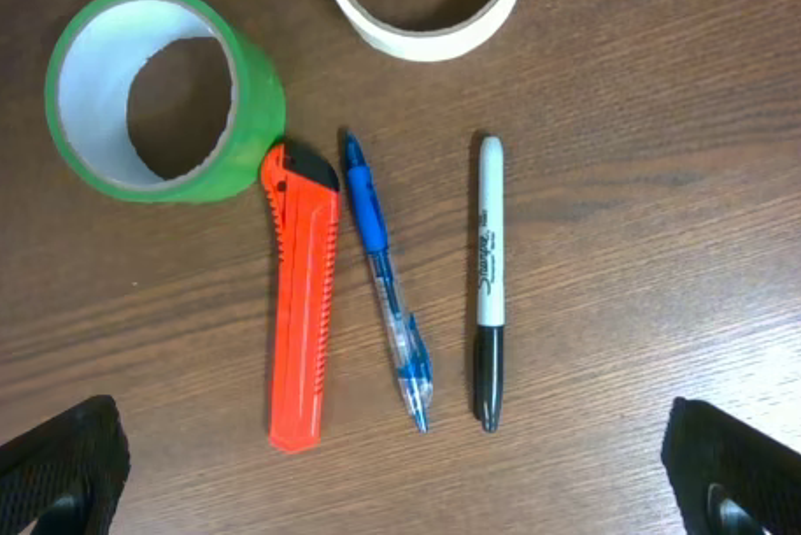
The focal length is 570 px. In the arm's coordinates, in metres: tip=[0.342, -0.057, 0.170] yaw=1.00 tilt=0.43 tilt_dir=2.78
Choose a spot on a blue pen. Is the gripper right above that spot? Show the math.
Blue pen: pixel (407, 344)
Going straight down, the gripper lands at: (436, 287)
Offset right in the image: about -0.013 m
Offset up in the image: about -0.026 m
Image right, in the arm's axes = (cos(yaw), sin(yaw)) = (cos(1.00), sin(1.00)) = (0.540, 0.841)
Image up, in the arm's axes = (-sin(yaw), cos(yaw)) = (-0.841, 0.540)
Move = offset right * image right + offset up * image up = -0.013 * (0.540, 0.841) + (-0.026) * (-0.841, 0.540) = (0.015, -0.025) m
Target = tip + move = (0.342, -0.057) + (0.015, -0.025) = (0.357, -0.082) m
Length of the move = sqrt(0.015^2 + (-0.025)^2) = 0.029 m
Lined up (within 0.02 m)? 0.029 >= 0.02, so no
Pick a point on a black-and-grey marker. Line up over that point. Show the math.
Black-and-grey marker: pixel (493, 281)
Going straight down, the gripper lands at: (436, 287)
Offset right in the image: about 0.026 m
Offset up in the image: about 0.005 m
Image right, in the arm's axes = (cos(yaw), sin(yaw)) = (cos(1.00), sin(1.00)) = (0.540, 0.841)
Image up, in the arm's axes = (-sin(yaw), cos(yaw)) = (-0.841, 0.540)
Move = offset right * image right + offset up * image up = 0.026 * (0.540, 0.841) + 0.005 * (-0.841, 0.540) = (0.010, 0.025) m
Target = tip + move = (0.342, -0.057) + (0.010, 0.025) = (0.352, -0.032) m
Length of the move = sqrt(0.010^2 + 0.025^2) = 0.027 m
Lined up already (within 0.02 m)? 0.027 >= 0.02, so no
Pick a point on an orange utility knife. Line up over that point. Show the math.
Orange utility knife: pixel (297, 174)
Going straight down, the gripper lands at: (436, 287)
Offset right in the image: about -0.064 m
Offset up in the image: about 0.054 m
Image right, in the arm's axes = (cos(yaw), sin(yaw)) = (cos(1.00), sin(1.00)) = (0.540, 0.841)
Image up, in the arm's axes = (-sin(yaw), cos(yaw)) = (-0.841, 0.540)
Move = offset right * image right + offset up * image up = -0.064 * (0.540, 0.841) + 0.054 * (-0.841, 0.540) = (-0.080, -0.025) m
Target = tip + move = (0.342, -0.057) + (-0.080, -0.025) = (0.262, -0.082) m
Length of the move = sqrt((-0.080)^2 + (-0.025)^2) = 0.084 m
Lined up already (within 0.02 m)? 0.084 >= 0.02, so no
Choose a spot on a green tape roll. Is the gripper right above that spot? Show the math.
Green tape roll: pixel (146, 16)
Going straight down, the gripper lands at: (436, 287)
Offset right in the image: about -0.127 m
Offset up in the image: about 0.122 m
Image right, in the arm's axes = (cos(yaw), sin(yaw)) = (cos(1.00), sin(1.00)) = (0.540, 0.841)
Image up, in the arm's axes = (-sin(yaw), cos(yaw)) = (-0.841, 0.540)
Move = offset right * image right + offset up * image up = -0.127 * (0.540, 0.841) + 0.122 * (-0.841, 0.540) = (-0.171, -0.041) m
Target = tip + move = (0.342, -0.057) + (-0.171, -0.041) = (0.171, -0.098) m
Length of the move = sqrt((-0.171)^2 + (-0.041)^2) = 0.176 m
Lined up (within 0.02 m)? 0.176 >= 0.02, so no
